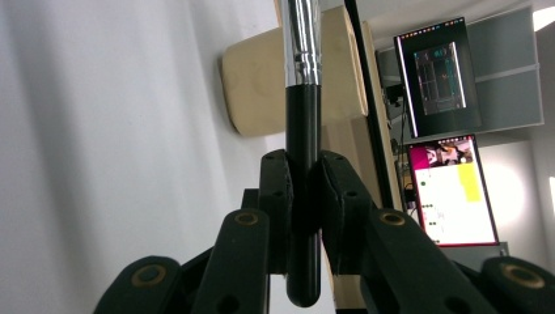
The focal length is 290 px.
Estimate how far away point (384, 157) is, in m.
1.08
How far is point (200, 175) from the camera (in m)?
0.20
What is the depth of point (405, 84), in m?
1.65
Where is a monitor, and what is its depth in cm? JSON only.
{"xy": [456, 217], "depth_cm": 151.6}
